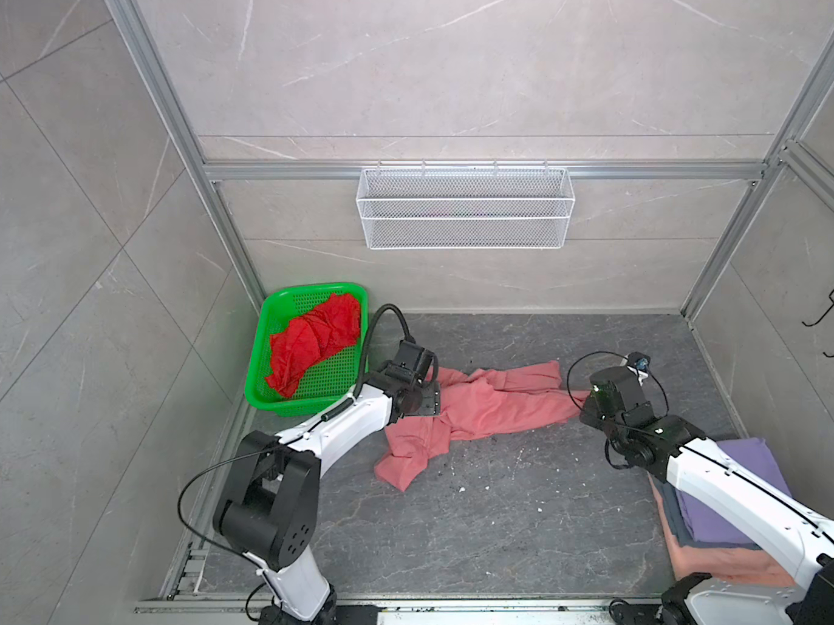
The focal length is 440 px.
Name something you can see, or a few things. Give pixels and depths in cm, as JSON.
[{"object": "white wire mesh basket", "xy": [396, 213], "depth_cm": 89.8}, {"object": "red t-shirt in basket", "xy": [338, 321], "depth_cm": 114.7}, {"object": "folded grey t-shirt", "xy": [683, 535], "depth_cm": 80.2}]
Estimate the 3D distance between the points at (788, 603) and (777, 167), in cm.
83.8
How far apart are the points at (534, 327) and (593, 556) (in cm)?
58.6
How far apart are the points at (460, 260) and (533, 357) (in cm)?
31.2
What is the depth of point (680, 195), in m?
1.003
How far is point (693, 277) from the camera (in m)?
1.183
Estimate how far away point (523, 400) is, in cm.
91.8
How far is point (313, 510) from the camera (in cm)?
49.8
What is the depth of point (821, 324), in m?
0.833
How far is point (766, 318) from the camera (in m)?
0.986
